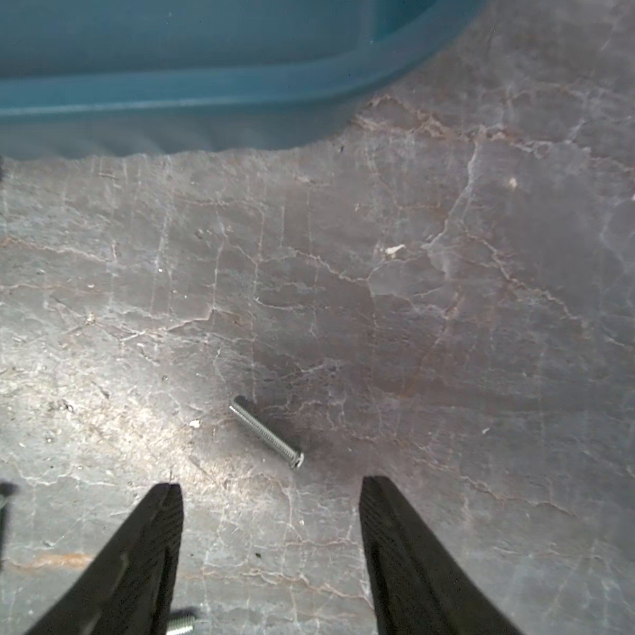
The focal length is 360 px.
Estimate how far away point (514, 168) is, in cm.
13.0
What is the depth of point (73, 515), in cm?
13.8
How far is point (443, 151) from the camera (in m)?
0.129
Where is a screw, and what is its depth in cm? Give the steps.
Pixel: (266, 435)
Edge pixels: (233, 399), (300, 464)
Size in the image = √((300 − 233)² + (464 − 399)²) = 93 px
Actual size ≈ 3.5 cm
Depth = focal length × actual size / size in the image = 360 × 3.5 / 93 = 13.5 cm
